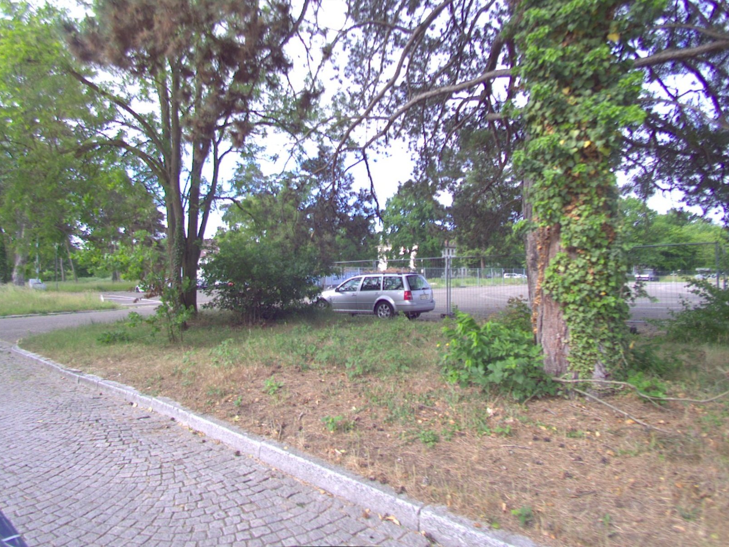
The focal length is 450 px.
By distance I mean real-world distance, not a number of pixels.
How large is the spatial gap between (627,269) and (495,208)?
10725 mm

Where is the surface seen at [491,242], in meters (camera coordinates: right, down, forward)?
(3.83, -0.93, 14.14)

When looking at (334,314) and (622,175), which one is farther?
(334,314)

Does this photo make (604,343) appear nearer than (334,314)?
Yes

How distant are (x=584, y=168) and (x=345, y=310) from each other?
10.9 meters

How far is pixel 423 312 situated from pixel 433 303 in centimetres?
78

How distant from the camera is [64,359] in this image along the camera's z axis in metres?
7.77

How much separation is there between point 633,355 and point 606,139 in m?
1.79

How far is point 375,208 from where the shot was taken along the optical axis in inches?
479

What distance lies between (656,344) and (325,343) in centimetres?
517

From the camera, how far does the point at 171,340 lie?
8.97 meters

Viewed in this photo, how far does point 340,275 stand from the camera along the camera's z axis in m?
13.5

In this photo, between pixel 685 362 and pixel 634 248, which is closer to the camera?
pixel 634 248

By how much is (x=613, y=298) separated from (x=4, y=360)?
10.5 m

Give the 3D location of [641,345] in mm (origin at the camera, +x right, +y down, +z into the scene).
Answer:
(2438, 614, 4190)

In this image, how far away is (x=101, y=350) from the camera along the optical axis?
827 centimetres

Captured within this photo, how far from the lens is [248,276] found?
11.0 meters

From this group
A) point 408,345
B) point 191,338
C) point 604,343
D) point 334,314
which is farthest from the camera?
point 334,314

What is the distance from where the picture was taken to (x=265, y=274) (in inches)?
423

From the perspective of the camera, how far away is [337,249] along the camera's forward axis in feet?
38.1

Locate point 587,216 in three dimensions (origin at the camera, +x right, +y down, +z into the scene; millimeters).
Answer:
(1924, -479, 4086)

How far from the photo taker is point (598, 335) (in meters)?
4.04

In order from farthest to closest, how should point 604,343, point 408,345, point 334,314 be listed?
point 334,314, point 408,345, point 604,343
